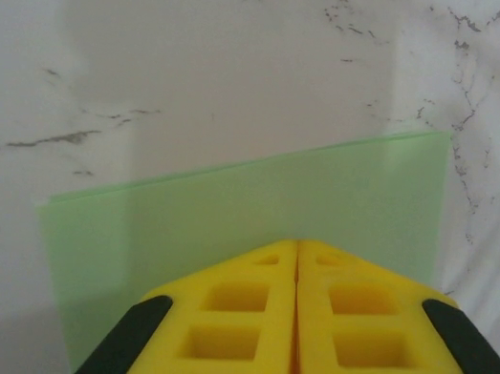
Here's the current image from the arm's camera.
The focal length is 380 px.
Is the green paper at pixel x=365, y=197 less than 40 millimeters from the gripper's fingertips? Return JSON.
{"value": true}
